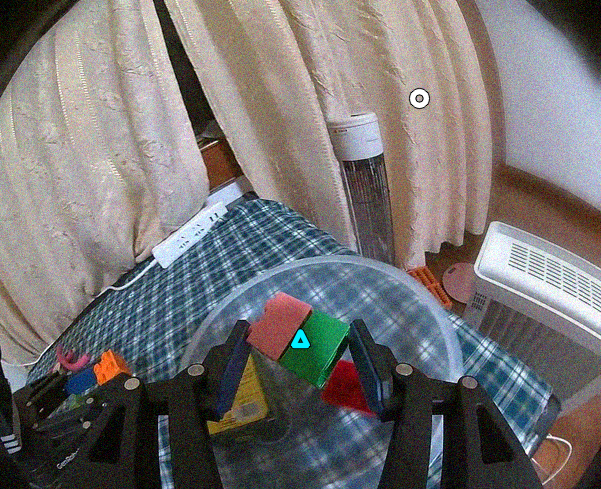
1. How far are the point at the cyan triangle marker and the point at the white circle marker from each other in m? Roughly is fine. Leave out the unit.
0.85
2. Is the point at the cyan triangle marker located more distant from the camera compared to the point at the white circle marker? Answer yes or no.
No
